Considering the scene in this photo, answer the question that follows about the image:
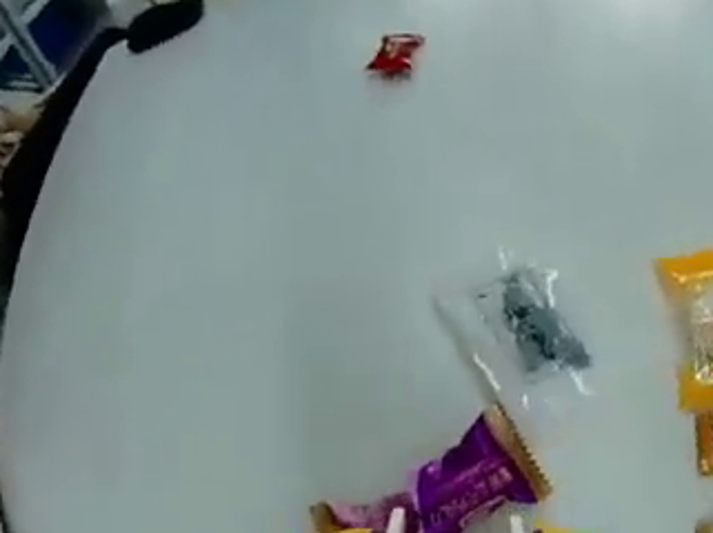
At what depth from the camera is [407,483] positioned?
0.168 metres

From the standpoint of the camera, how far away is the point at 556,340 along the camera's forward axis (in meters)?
0.175

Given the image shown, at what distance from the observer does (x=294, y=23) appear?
379 millimetres

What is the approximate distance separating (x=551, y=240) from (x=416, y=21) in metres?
0.227

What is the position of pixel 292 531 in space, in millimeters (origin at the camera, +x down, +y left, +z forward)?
(106, 31, 170)

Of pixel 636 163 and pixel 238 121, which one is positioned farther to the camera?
pixel 238 121

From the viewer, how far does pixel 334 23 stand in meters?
0.359

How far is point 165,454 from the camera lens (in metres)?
0.203

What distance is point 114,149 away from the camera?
1.162ft

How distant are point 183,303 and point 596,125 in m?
0.250

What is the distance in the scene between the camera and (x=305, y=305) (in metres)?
0.222

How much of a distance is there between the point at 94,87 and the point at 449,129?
42.7 centimetres

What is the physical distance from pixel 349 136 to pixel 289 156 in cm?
3.8

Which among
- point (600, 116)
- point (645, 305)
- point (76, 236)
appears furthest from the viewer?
point (76, 236)

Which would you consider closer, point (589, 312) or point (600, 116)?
point (589, 312)

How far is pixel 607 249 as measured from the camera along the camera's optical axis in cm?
19.5

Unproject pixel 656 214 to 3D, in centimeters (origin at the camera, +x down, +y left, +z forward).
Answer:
(-2.9, -14.5, 19.7)

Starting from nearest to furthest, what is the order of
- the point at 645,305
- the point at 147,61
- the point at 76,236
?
the point at 645,305, the point at 76,236, the point at 147,61

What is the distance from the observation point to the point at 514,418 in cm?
16.9

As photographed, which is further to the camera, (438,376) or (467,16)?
(467,16)

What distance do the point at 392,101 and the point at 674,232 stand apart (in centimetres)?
18.3

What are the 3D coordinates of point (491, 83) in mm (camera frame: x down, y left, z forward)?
(-117, -80, 272)

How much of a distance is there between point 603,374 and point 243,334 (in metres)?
0.165
